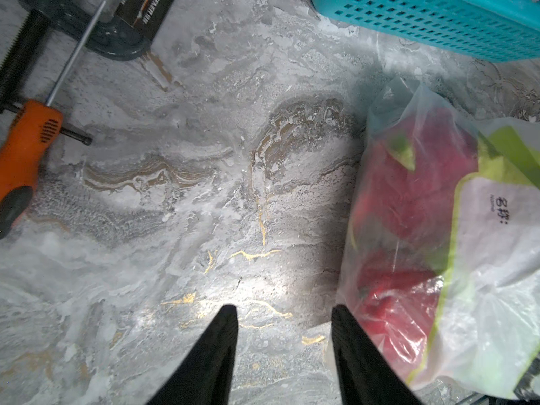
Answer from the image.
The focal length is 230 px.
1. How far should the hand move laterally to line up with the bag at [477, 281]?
Right by 11.2 cm
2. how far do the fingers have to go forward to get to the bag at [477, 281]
3.4 cm
